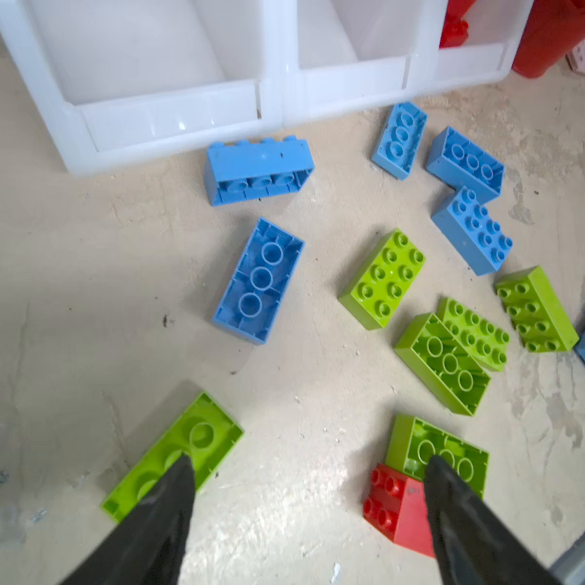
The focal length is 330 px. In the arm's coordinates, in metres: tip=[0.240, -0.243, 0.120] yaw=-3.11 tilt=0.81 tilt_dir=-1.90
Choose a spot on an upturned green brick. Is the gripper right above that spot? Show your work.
Upturned green brick: pixel (204, 441)
Where the gripper would land: (246, 429)
Error right in the image ~ -0.021 m
Error up in the image ~ -0.004 m
Image right, in the arm's axes = (cos(yaw), sin(yaw)) = (cos(-3.11), sin(-3.11)) = (-1.000, -0.032)
Image up, in the arm's axes = (-sin(yaw), cos(yaw)) = (0.032, -1.000)
Move = error right * image right + error up * image up = -0.021 * (-1.000, -0.032) + (-0.004) * (0.032, -1.000) = (0.021, 0.005) m
Target = tip + move = (0.240, -0.243) + (0.021, 0.005) = (0.261, -0.238) m
Distance to move = sqrt(0.021**2 + 0.005**2) = 0.022 m
Lined up (within 0.02 m)? 0.022 >= 0.02, so no
